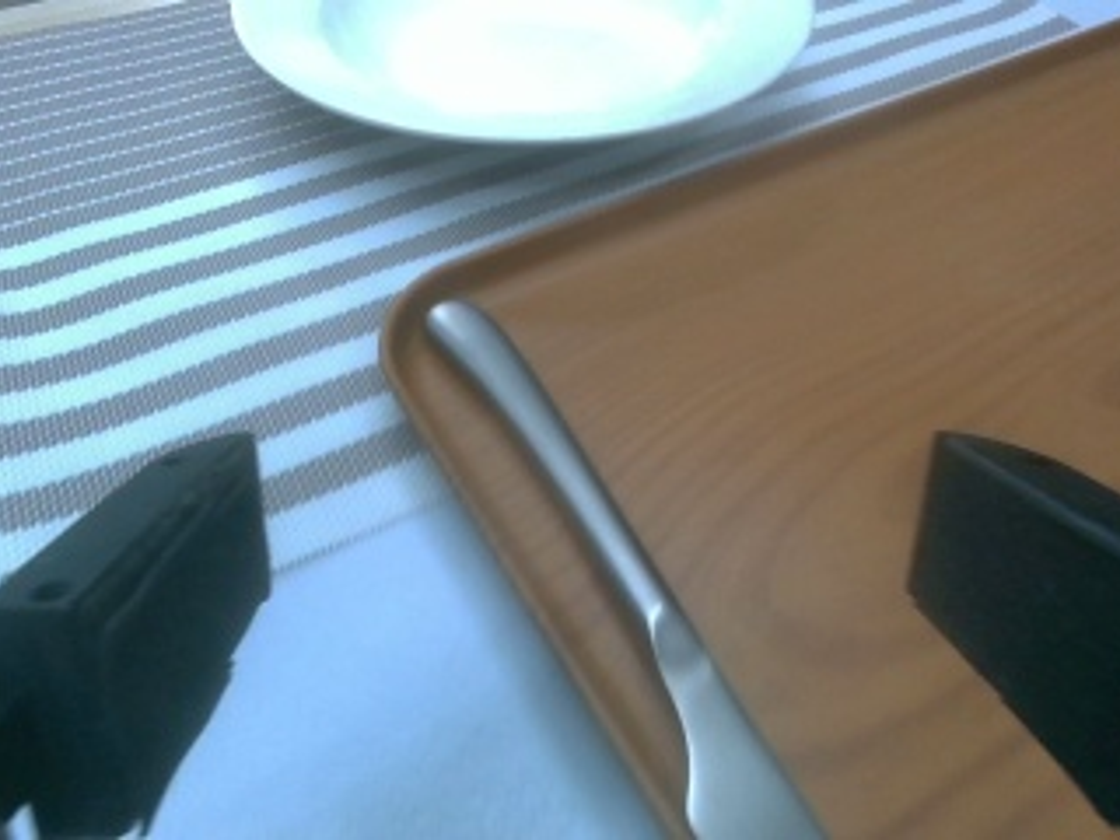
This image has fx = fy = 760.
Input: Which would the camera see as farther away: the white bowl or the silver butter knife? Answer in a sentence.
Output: The white bowl is deeper.
